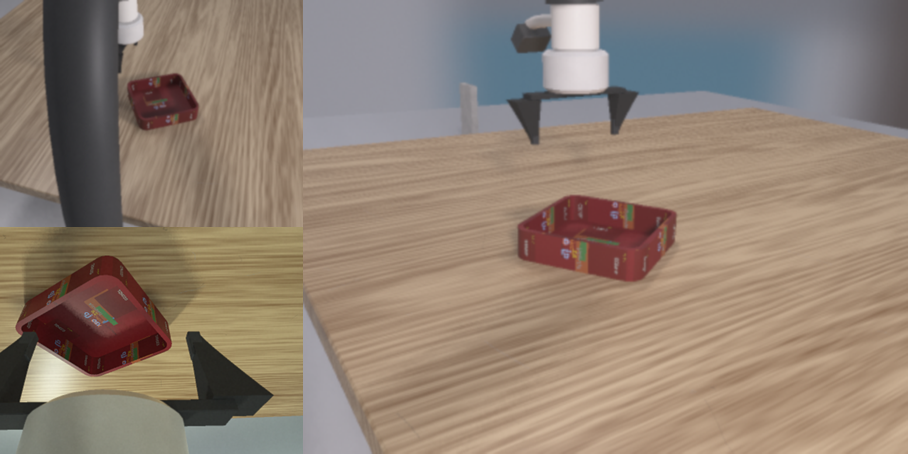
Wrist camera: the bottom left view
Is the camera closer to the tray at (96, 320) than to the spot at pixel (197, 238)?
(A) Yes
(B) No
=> B
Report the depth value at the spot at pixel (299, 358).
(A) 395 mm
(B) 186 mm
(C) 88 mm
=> A
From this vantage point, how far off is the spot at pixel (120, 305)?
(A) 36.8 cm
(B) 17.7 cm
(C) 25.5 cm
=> C
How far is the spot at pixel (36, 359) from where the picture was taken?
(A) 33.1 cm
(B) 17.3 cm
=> A
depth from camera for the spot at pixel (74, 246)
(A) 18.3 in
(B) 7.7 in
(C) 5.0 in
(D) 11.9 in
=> B
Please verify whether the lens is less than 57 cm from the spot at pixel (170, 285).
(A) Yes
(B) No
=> A
